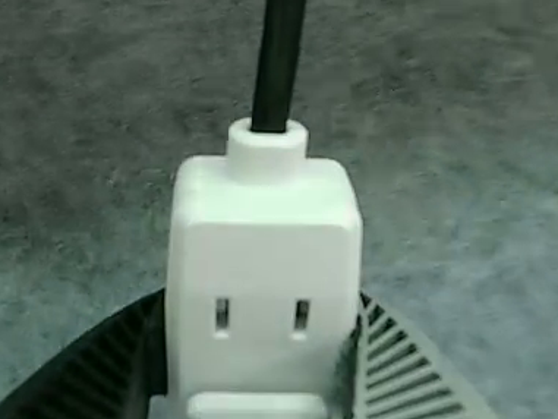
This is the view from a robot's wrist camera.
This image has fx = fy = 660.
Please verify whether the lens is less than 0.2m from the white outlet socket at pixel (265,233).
yes
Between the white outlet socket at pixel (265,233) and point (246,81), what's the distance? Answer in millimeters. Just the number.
117
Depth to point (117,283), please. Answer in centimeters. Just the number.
17.2
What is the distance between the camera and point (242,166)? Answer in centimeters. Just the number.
10.8
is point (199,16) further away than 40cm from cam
no
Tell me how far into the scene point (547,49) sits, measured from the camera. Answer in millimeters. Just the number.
232
